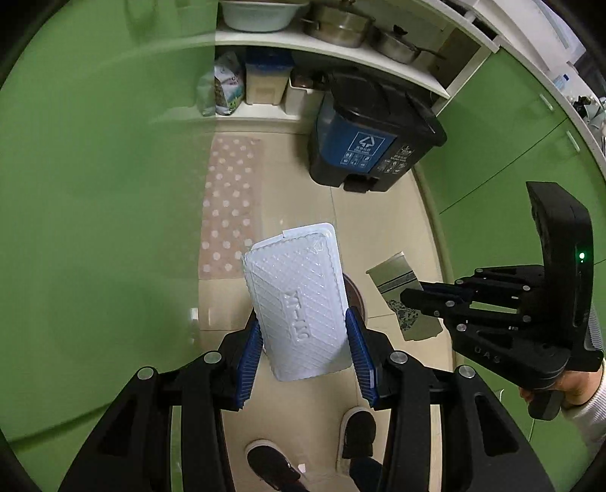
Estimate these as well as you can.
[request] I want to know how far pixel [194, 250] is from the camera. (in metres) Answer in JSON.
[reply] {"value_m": 0.570}
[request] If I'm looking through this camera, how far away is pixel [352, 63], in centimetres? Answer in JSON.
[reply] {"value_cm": 66.2}
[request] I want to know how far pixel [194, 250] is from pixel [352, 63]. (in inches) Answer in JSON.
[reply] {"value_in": 34.7}
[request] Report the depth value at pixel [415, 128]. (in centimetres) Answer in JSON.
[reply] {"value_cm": 54.5}
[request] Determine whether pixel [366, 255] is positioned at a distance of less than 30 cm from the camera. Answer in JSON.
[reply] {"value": false}
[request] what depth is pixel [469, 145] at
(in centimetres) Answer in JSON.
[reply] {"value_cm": 63.9}
